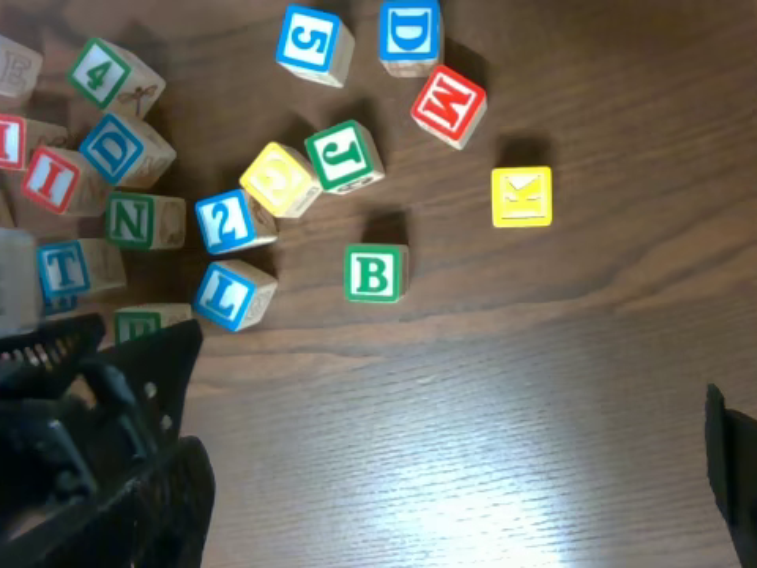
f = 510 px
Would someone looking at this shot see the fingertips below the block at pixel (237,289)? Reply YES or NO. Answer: YES.
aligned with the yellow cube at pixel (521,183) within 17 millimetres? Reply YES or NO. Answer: NO.
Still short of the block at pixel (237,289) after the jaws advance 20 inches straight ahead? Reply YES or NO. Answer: NO.
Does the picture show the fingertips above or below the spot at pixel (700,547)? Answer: In the picture, the fingertips are above the spot at pixel (700,547).
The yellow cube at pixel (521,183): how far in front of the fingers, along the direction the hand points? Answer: The forward distance from the fingertips along the gripper's pointing direction to the yellow cube at pixel (521,183) is 18.9 centimetres.
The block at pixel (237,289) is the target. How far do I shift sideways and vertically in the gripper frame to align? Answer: Aligning the claw with the block at pixel (237,289) in the gripper's own frame takes 11.7 centimetres to the left and 5.1 centimetres down.
